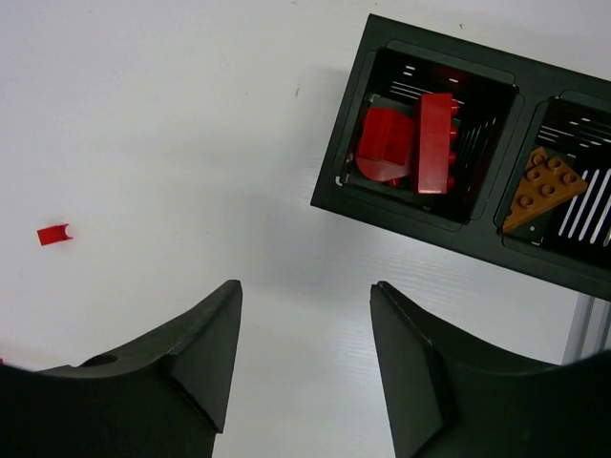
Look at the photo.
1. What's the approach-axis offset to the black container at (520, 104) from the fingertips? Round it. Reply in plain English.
Only counting the approach direction, the black container at (520, 104) is forward of the fingertip plane by 9 cm.
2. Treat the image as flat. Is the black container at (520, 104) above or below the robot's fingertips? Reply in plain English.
In the image, the black container at (520, 104) is above the robot's fingertips.
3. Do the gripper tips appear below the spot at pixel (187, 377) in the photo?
No.
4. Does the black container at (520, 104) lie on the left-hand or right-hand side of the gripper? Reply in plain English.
In this image, the black container at (520, 104) sits on the gripper's right.
